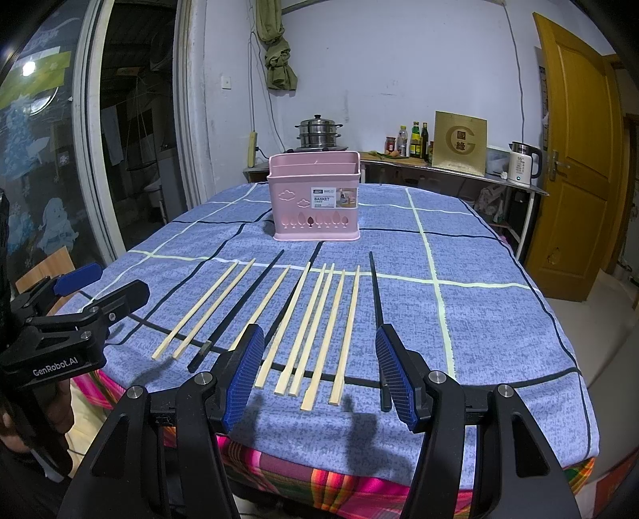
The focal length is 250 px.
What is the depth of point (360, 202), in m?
0.577
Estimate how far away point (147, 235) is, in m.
2.310
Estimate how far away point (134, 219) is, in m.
2.762
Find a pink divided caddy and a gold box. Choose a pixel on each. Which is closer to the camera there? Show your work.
Pink divided caddy: pixel (314, 188), depth: about 36.2 cm
Gold box: pixel (460, 135), depth: about 94.8 cm
Comparison: 36.2 < 94.8
Closer to the camera: pink divided caddy
